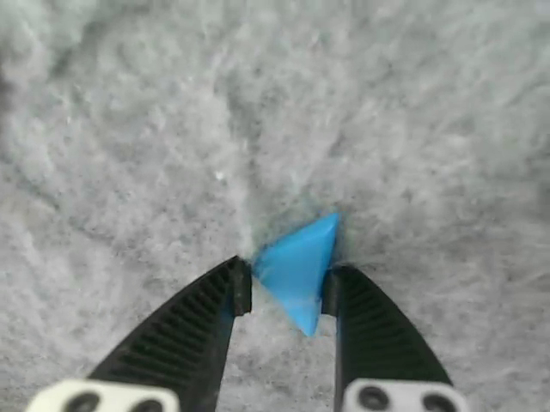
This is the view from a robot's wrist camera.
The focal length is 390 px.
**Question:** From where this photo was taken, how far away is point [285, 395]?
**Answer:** about 0.17 m

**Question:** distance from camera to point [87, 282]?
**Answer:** about 0.15 m

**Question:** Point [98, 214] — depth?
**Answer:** about 0.13 m

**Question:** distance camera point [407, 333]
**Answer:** about 0.09 m

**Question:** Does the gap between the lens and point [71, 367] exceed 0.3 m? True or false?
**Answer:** false

